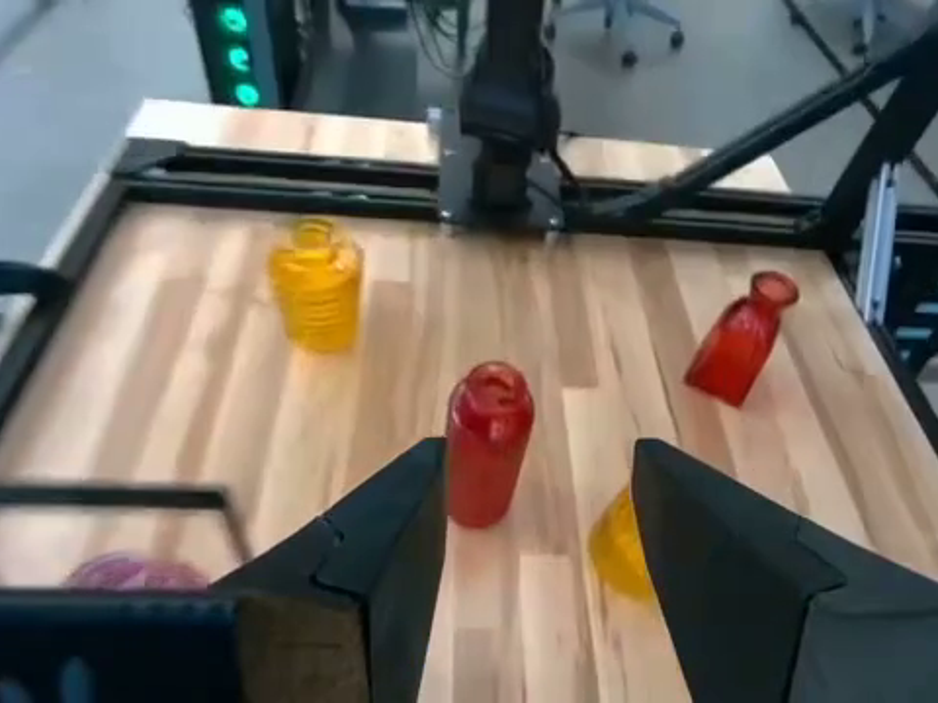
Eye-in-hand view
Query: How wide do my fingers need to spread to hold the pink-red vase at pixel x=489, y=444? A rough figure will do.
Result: 5 cm.
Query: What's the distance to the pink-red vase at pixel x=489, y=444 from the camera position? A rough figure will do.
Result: 36 cm.
